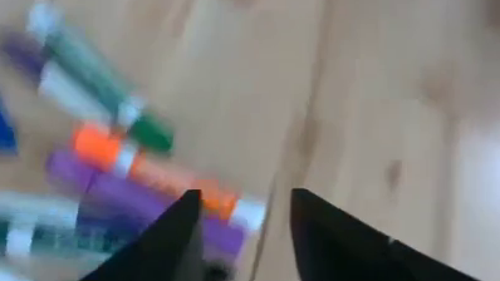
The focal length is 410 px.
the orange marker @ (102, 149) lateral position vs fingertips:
3.0 in left
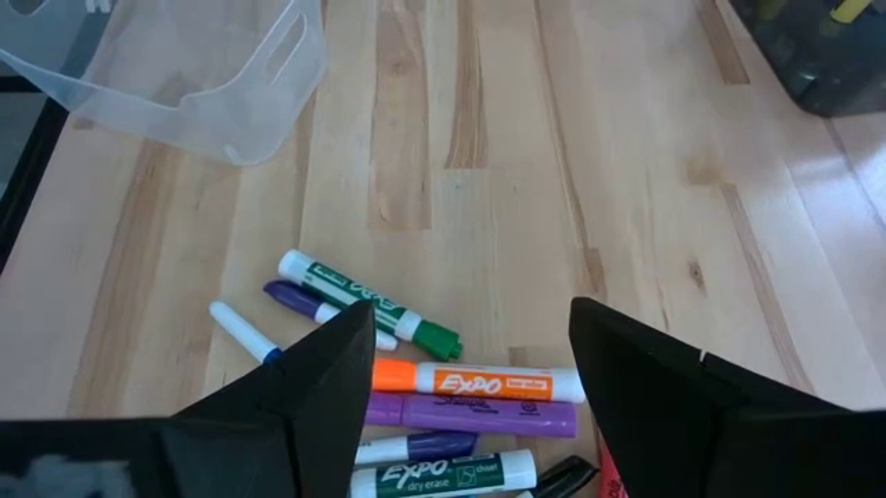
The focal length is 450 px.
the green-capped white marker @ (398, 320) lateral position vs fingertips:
1.4 in left
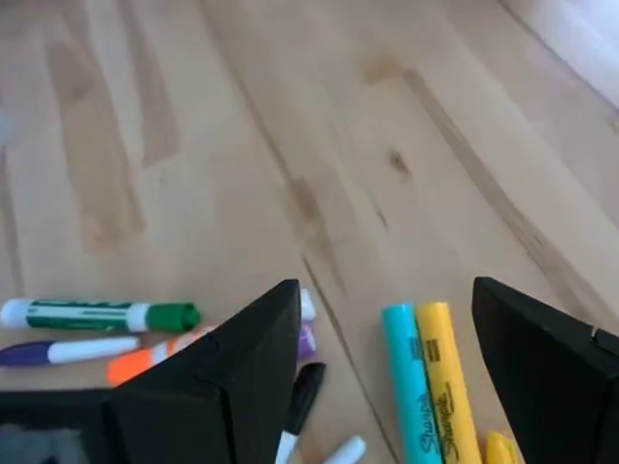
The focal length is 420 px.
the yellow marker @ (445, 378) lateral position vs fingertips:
1.3 in right
